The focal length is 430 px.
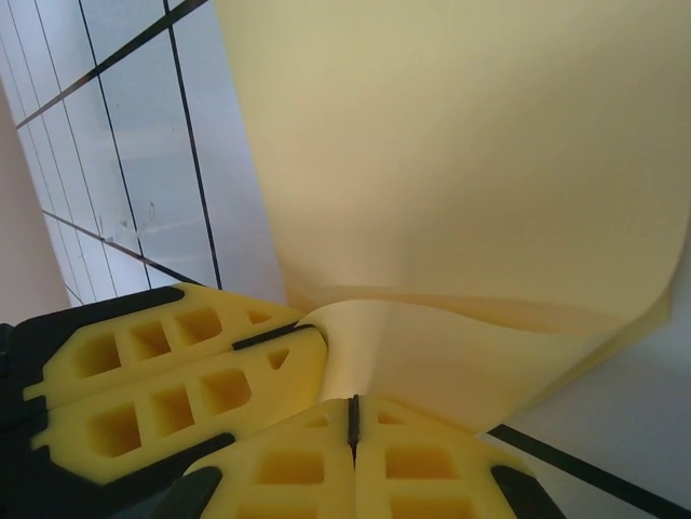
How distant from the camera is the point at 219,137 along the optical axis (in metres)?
0.14

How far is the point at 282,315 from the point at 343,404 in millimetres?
37

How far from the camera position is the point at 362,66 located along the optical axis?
85mm

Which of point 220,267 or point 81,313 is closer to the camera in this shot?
point 81,313

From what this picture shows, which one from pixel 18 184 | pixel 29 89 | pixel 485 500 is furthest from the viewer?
pixel 18 184

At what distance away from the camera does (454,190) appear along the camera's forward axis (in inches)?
3.01

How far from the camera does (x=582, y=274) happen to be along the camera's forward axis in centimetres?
6.4

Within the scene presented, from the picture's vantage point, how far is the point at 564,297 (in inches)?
2.63

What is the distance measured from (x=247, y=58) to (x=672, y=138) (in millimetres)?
99

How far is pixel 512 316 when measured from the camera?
7.4 centimetres

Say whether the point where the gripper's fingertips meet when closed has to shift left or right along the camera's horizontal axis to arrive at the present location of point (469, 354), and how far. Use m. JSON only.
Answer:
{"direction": "right", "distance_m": 0.022}

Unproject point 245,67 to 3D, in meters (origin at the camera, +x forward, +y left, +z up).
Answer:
(0.115, 0.027, 0.053)

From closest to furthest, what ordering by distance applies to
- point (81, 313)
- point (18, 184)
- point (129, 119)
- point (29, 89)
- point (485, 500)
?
1. point (485, 500)
2. point (81, 313)
3. point (129, 119)
4. point (29, 89)
5. point (18, 184)

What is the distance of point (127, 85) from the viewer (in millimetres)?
186

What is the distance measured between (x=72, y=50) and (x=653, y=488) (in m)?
0.30

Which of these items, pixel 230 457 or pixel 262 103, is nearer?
pixel 230 457

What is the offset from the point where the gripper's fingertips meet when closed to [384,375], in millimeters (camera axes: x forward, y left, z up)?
(8, -7, 8)

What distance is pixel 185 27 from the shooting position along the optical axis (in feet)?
0.44

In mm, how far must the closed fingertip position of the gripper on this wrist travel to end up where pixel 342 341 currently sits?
21

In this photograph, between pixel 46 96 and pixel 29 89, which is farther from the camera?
pixel 29 89

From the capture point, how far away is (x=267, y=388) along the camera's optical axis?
9.8 cm

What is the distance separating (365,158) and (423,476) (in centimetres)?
6.2

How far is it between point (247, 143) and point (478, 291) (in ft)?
0.27

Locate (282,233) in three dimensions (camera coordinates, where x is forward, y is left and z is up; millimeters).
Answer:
(124, 18, 9)

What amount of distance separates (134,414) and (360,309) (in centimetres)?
5.5

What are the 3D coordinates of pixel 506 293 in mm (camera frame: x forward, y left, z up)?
(74, -28, -5)

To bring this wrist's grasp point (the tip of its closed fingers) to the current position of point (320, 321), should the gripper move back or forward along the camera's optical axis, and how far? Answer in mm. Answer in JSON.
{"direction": "forward", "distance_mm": 19}
